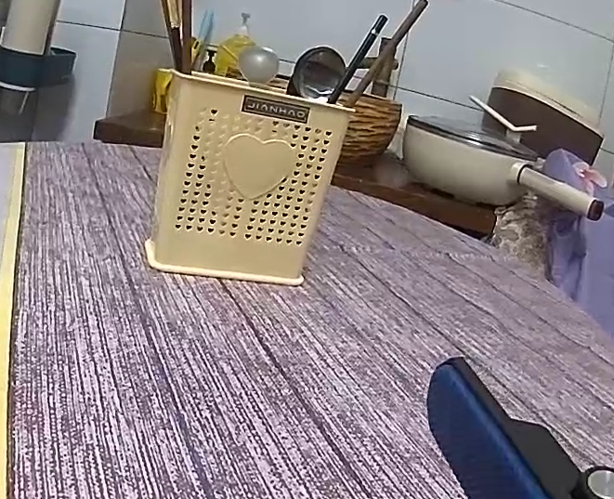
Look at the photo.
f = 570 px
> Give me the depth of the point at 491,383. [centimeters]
39.4
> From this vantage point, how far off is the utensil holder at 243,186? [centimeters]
43.2
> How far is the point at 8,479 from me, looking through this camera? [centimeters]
19.4
